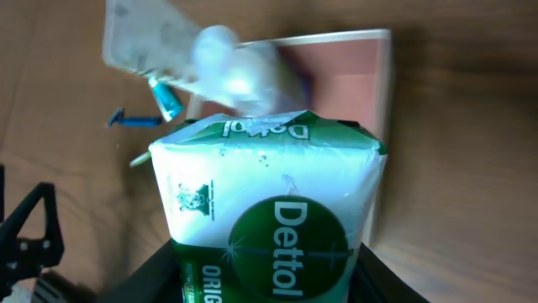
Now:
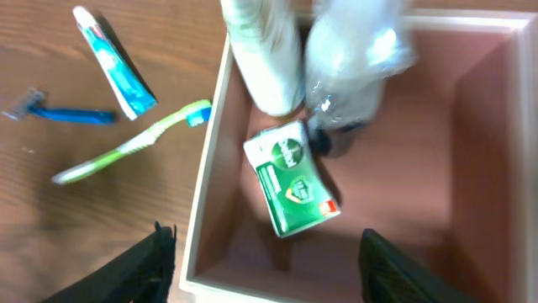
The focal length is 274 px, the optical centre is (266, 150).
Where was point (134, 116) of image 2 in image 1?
[169, 118]
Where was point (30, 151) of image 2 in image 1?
[117, 147]
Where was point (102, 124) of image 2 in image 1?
[153, 126]
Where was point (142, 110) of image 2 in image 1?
[174, 114]
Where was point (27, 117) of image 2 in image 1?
[114, 125]
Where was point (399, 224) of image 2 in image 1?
hidden
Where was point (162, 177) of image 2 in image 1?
hidden
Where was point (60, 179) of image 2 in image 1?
[131, 163]
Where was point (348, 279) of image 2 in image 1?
hidden
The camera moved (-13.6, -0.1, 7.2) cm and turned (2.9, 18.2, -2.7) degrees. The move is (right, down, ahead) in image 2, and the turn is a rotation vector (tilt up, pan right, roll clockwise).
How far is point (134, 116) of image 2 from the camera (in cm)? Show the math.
In image 1: (169, 118)
Lens distortion: small
With the camera's turn undone = (169, 118) rotated by (-2.9, -18.2, 2.7) degrees = (57, 120)
Shift in x = 57 - 134 = -77 px
Pixels from centre = 57 - 266 = -209 px
Depth = (focal length * move right - pixels from centre * move ahead) / shift = (274 * (-13.6) - (-209) * 7.2) / (-77) = (-3726.4 - (-1504.8)) / (-77) = -2221.6 / (-77) = 28.9 cm
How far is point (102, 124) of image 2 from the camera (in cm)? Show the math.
In image 1: (153, 126)
Lens distortion: small
With the camera's turn undone = (153, 126) rotated by (-2.9, -18.2, 2.7) degrees = (33, 128)
Shift in x = 33 - 102 = -69 px
Pixels from centre = 33 - 266 = -233 px
Depth = (focal length * move right - pixels from centre * move ahead) / shift = (274 * (-13.6) - (-233) * 7.2) / (-69) = (-3726.4 - (-1677.6)) / (-69) = -2048.8 / (-69) = 29.7 cm
